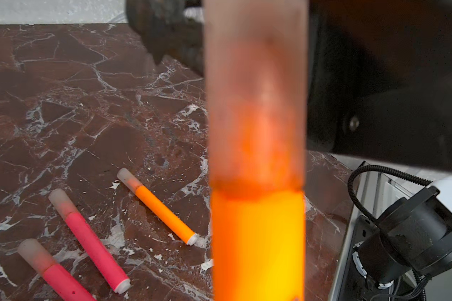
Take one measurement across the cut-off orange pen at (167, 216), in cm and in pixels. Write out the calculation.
Real span ≈ 13.5 cm
Edge pixels: (119, 171), (195, 242)
Span in pixels = √((195 - 119)² + (242 - 171)²) = 104 px
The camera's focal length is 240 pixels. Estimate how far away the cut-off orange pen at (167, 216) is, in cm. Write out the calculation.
Distance = focal length × real span / span in pixels = 240 × 13.5 / 104 = 31.2 cm
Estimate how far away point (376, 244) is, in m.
0.34
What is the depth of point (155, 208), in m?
0.30
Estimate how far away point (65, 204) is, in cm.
26.1
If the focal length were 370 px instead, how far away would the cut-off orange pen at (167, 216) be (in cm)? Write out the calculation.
Distance = focal length × real span / span in pixels = 370 × 13.5 / 104 = 48.0 cm
